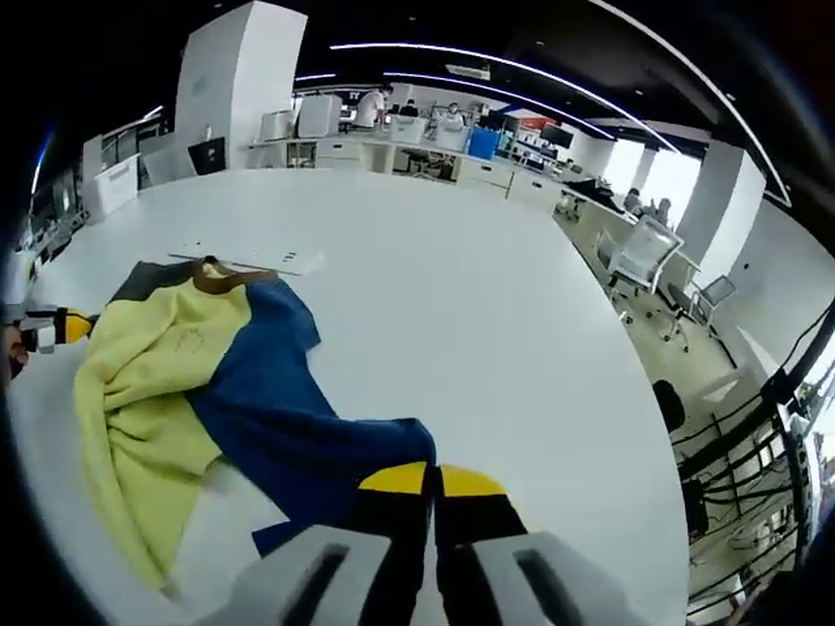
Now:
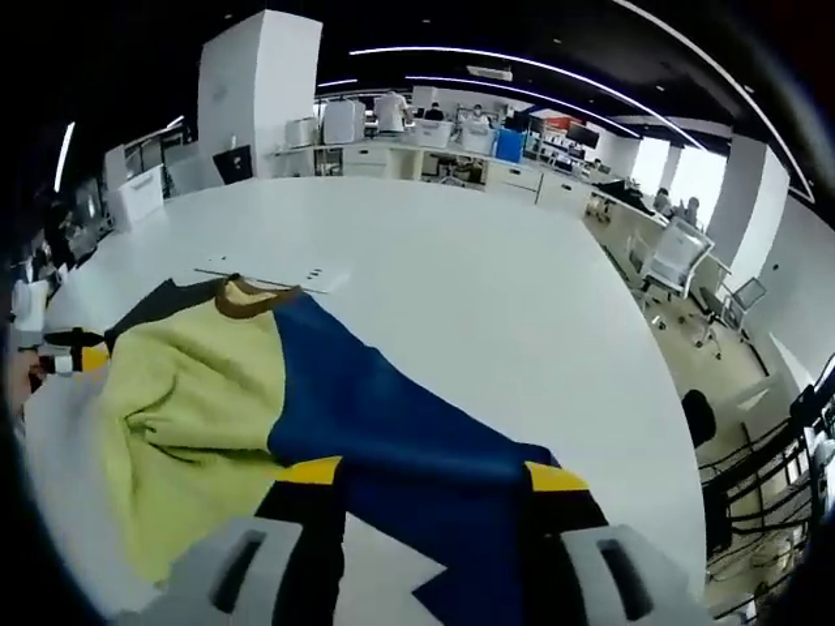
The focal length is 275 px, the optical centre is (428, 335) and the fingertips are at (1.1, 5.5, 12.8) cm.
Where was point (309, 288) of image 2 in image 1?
[284, 271]
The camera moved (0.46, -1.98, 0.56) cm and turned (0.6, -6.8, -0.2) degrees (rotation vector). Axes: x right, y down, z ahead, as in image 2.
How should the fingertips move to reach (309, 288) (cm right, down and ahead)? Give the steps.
Same point in image 1: (284, 271)
Lens distortion: too large to triangulate
Depth ≈ 30.8 cm
Right of the camera ≈ -14.4 cm
Down from the camera ≈ -5.6 cm
Offset = (right, down, depth) - fingertips = (-14.4, -5.6, 30.8) - (1.1, 5.5, 12.8) = (-15.5, -11.1, 18.0) cm
Is that point where the fingertips would close? no
